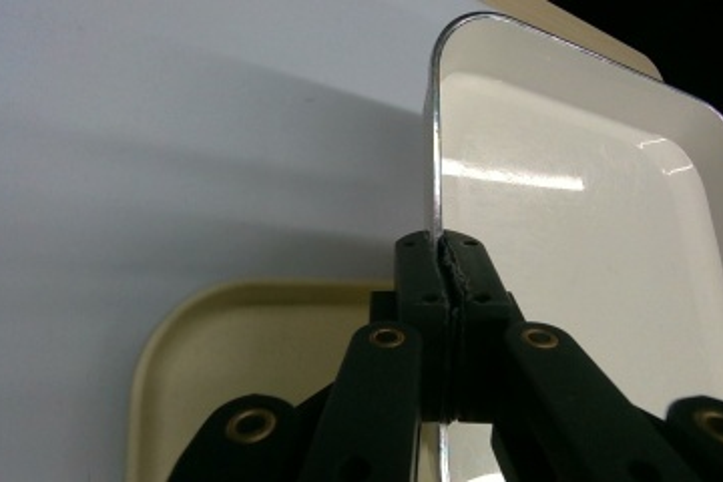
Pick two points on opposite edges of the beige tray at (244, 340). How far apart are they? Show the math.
True size ≈ 8.7 cm
Opposite edges: (129, 417), (360, 283)
Apparent size = √((360 − 129)² + (417 − 283)²) = 267 px
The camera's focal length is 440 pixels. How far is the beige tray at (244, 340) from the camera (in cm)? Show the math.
Depth = focal length × true size ÷ apparent size = 440 × 8.7 ÷ 267 = 14.3 cm
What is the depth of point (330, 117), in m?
0.211
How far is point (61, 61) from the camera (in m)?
0.155
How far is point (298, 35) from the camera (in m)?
0.221
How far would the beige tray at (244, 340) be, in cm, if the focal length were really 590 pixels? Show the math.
Depth = focal length × true size ÷ apparent size = 590 × 8.7 ÷ 267 = 19.2 cm
